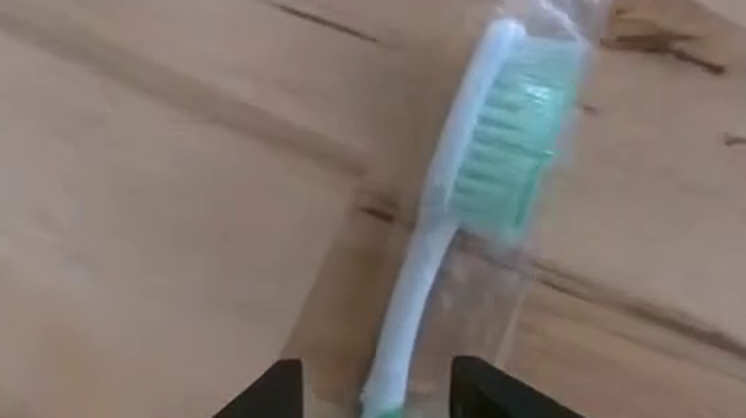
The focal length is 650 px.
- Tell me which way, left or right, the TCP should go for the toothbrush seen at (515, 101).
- Right.
